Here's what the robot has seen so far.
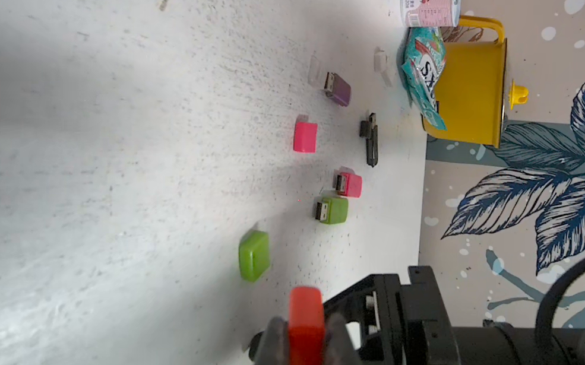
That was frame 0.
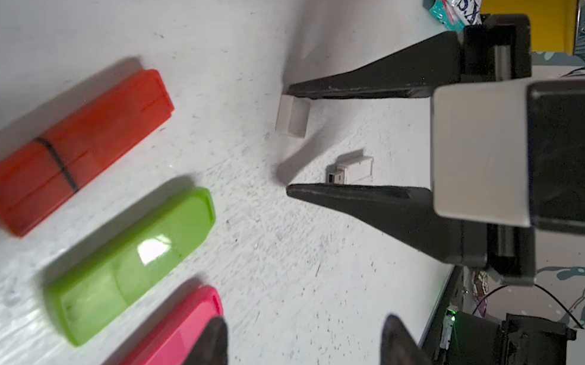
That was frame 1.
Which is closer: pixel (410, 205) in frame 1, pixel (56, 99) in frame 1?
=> pixel (56, 99) in frame 1
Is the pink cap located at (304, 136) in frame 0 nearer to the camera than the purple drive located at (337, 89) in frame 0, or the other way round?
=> pink cap
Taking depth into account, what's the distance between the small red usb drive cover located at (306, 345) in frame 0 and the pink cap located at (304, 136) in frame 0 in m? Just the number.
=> 0.167
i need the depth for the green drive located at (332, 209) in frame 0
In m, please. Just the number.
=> 0.307
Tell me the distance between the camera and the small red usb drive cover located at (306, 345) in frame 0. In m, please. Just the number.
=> 0.094
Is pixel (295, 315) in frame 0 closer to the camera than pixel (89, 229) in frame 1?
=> Yes
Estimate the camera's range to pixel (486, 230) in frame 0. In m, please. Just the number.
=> 0.764
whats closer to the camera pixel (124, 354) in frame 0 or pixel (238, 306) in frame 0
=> pixel (124, 354) in frame 0
